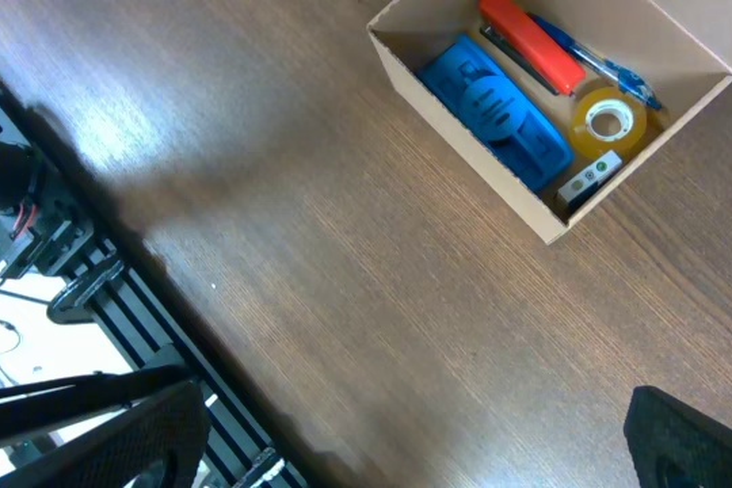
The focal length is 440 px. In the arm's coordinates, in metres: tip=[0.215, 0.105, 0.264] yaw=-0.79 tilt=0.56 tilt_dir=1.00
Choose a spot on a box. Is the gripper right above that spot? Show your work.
Box: at (692, 42)
Spot straight below the gripper: (463, 322)
Gap right in the picture ≈ 0.143 m
Gap up in the picture ≈ 0.177 m
Picture right, in the arm's axes = (cos(yaw), sin(yaw)) = (cos(-0.79), sin(-0.79)) = (0.704, -0.710)
Picture up, in the arm's axes = (-sin(yaw), cos(yaw)) = (0.710, 0.704)
Move = gap right × picture right + gap up × picture up = 0.143 × (0.704, -0.710) + 0.177 × (0.710, 0.704) = (0.226, 0.023) m
Target = tip + move = (0.215, 0.105) + (0.226, 0.023) = (0.441, 0.128) m
Length of the move = √(0.226² + 0.023²) = 0.227 m
Lined up (within 0.02 m)? 0.227 ≥ 0.02, so no
